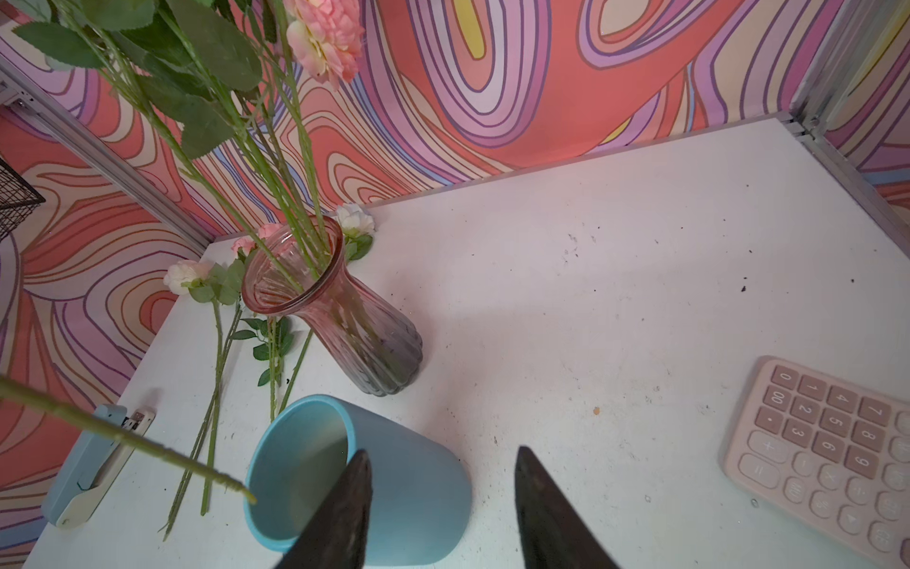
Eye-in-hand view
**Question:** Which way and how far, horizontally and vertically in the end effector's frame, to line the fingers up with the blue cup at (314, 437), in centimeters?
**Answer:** left 8.8, then down 9.9

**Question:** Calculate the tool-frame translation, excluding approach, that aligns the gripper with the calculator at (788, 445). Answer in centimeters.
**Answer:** right 29.0, then down 14.3

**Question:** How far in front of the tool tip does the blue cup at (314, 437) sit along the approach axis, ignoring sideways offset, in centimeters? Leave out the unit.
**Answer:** 9.0

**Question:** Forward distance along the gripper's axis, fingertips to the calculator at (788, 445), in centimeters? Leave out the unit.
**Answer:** 12.1

